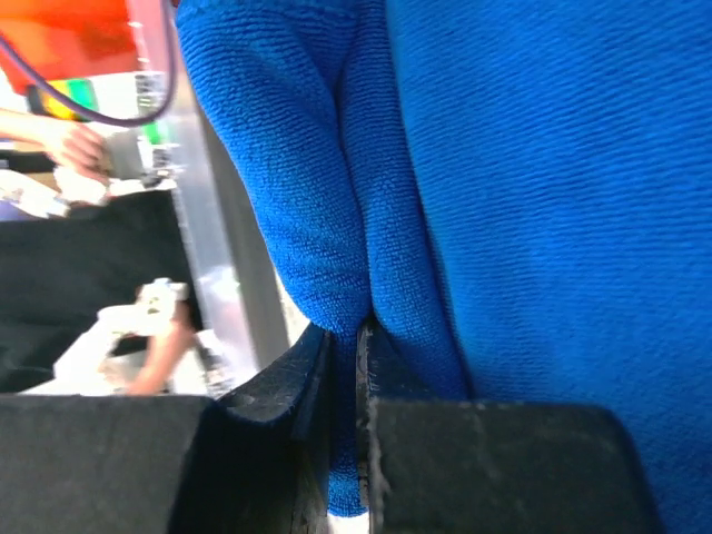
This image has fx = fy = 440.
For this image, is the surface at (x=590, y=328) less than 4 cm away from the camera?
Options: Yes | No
No
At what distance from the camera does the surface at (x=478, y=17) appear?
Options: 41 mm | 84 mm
84 mm
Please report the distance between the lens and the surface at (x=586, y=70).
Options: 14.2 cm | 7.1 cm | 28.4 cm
7.1 cm
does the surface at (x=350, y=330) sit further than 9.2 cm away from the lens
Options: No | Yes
Yes
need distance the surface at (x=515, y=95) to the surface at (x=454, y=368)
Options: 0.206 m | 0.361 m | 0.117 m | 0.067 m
0.067 m
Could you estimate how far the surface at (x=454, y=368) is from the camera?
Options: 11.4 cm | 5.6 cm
11.4 cm
